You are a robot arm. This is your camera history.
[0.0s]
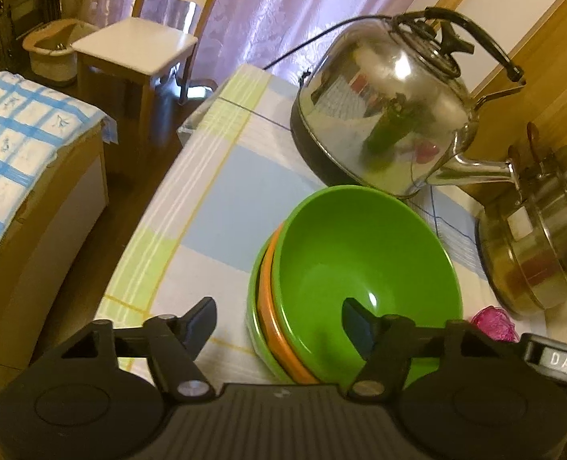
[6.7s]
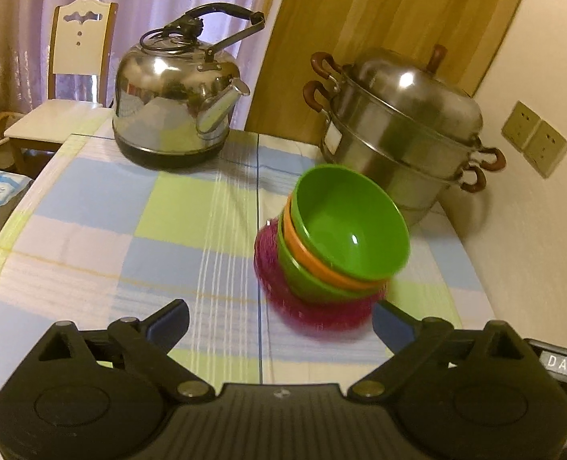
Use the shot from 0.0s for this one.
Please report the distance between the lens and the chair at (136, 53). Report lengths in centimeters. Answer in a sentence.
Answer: In camera coordinates, the chair at (136, 53) has a depth of 85.6 cm.
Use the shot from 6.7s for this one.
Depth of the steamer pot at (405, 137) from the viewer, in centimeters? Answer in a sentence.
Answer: From where the picture was taken, the steamer pot at (405, 137) is about 40.2 cm away.
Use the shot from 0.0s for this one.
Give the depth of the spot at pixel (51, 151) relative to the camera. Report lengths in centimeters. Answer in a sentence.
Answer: Along the camera's viewing axis, the spot at pixel (51, 151) is 49.0 cm out.
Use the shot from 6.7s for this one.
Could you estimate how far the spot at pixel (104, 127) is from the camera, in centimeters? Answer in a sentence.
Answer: From where the picture was taken, the spot at pixel (104, 127) is about 50.8 cm away.
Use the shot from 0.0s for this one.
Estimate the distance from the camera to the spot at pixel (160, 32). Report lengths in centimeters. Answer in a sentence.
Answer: The camera sees the spot at pixel (160, 32) at a depth of 97.2 cm.
